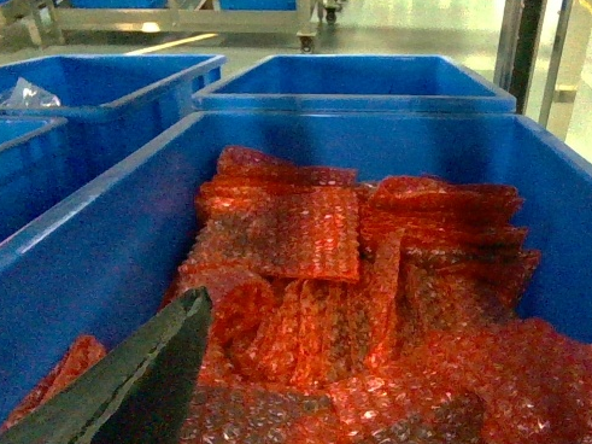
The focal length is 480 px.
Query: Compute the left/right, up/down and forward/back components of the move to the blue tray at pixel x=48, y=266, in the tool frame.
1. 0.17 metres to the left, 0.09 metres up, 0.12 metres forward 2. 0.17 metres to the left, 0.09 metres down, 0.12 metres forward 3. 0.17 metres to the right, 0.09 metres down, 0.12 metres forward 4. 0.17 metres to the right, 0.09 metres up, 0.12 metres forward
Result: 2
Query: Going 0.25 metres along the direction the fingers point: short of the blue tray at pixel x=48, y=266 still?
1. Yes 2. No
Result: 2
